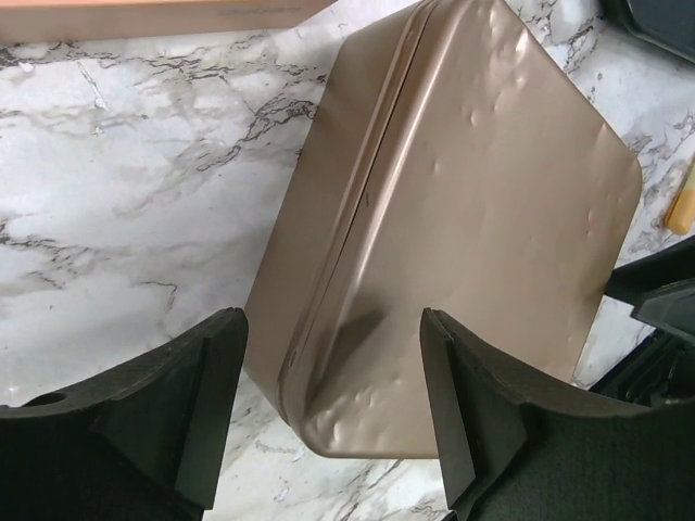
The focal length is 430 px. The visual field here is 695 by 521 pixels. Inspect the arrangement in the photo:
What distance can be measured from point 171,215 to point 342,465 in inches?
6.98

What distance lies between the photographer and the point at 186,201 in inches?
7.10

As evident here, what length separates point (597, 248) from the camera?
23.4 centimetres

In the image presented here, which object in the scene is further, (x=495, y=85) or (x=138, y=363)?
(x=495, y=85)

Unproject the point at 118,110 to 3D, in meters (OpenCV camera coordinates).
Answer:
(-0.089, -0.059, 0.161)

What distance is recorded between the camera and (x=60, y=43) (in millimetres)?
148

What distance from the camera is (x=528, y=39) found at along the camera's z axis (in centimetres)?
16.9

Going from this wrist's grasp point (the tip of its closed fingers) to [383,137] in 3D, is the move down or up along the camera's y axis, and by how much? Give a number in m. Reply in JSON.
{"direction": "up", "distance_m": 0.065}

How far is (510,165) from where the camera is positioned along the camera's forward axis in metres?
0.179

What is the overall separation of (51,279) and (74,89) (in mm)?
71

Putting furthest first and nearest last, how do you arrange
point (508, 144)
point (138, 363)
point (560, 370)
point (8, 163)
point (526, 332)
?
1. point (560, 370)
2. point (526, 332)
3. point (508, 144)
4. point (8, 163)
5. point (138, 363)

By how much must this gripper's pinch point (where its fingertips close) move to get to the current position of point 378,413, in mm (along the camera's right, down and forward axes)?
(17, 39, 17)

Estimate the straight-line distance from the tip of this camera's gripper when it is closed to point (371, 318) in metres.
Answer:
0.016

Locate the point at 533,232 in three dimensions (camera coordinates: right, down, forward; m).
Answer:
(0.085, -0.015, 0.198)

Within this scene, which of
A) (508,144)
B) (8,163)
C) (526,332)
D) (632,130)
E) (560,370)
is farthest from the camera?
(632,130)

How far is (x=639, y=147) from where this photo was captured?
36.3 cm

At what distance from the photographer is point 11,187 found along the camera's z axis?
0.149m

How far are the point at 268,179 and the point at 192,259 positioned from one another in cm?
5.0

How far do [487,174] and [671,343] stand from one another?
1.417 ft

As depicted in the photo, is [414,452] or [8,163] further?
[414,452]

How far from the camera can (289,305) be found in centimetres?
17.0

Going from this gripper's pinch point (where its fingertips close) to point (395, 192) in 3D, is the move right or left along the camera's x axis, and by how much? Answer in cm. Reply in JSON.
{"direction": "right", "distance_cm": 2.2}

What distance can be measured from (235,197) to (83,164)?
0.059 meters

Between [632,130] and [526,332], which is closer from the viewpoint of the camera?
[526,332]

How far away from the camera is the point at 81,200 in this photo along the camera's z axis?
0.160 metres

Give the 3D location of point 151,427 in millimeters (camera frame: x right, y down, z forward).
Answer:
(-38, 31, 80)

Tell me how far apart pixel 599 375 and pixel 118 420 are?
446mm
